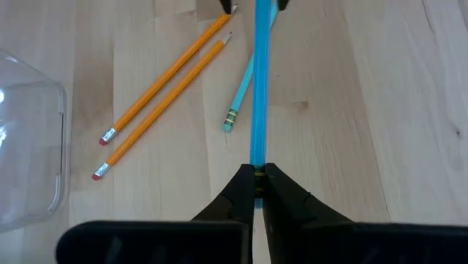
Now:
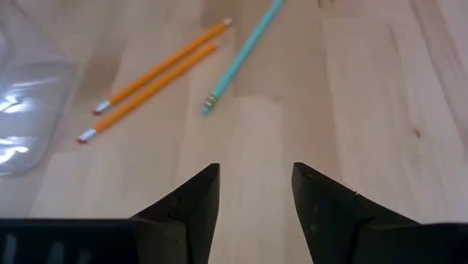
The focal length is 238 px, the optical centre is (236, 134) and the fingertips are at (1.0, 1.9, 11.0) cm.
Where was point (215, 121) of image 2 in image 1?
[239, 137]
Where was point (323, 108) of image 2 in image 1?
[356, 112]
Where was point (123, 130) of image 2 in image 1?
[139, 159]
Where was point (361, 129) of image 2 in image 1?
[398, 134]
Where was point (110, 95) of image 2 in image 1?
[114, 120]
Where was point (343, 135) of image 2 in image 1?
[380, 143]
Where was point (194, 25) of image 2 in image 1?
[191, 16]
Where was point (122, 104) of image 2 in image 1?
[129, 130]
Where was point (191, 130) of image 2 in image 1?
[215, 151]
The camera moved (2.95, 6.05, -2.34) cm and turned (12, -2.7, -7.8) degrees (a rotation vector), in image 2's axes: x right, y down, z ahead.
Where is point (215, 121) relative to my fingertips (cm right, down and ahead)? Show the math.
Same point in image 1: (239, 137)
Lens distortion: small
Without the rotation = (239, 137) rotated by (-12, 2.7, 7.8) degrees = (247, 189)
Parallax in y = 189 − 121 = 68 px
Pixels from centre = 189 − 134 = 55 px
Depth = (focal length × move down − pixels from centre × move ahead) ÷ parallax = (238 × 6.05 − 55 × (-2.34)) ÷ 68 = (1439.9 − (-128.7)) ÷ 68 = 1568.6 ÷ 68 = 23.1 cm
Right of the camera = (x − centre x) × depth ÷ focal length = (215 − 236) × 23.1 ÷ 238 = -2.0 cm
Down from the camera = (y − centre y) × depth ÷ focal length = (121 − 134) × 23.1 ÷ 238 = -1.3 cm
Offset = (right, down, depth) − fingertips = (-2.0, -1.3, 23.1) − (1.0, 1.9, 11.0) = (-3.0, -3.2, 12.1) cm
Would closing now pinch that exact spot? no
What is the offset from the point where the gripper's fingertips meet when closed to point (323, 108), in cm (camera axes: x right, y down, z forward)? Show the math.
Same point in image 1: (356, 112)
Lens distortion: small
Without the rotation = (356, 112) rotated by (-12, 2.7, 7.8) degrees = (370, 180)
Parallax in y = 180 − 108 = 72 px
Pixels from centre = 180 − 134 = 46 px
Depth = (focal length × move down − pixels from centre × move ahead) ÷ parallax = (238 × 6.05 − 46 × (-2.34)) ÷ 72 = (1439.9 − (-107.64)) ÷ 72 = 1547.54 ÷ 72 = 21.5 cm
Right of the camera = (x − centre x) × depth ÷ focal length = (323 − 236) × 21.5 ÷ 238 = 7.9 cm
Down from the camera = (y − centre y) × depth ÷ focal length = (108 − 134) × 21.5 ÷ 238 = -2.3 cm
Offset = (right, down, depth) − fingertips = (7.9, -2.3, 21.5) − (1.0, 1.9, 11.0) = (6.9, -4.2, 10.5) cm
Would closing now pinch that exact spot? no
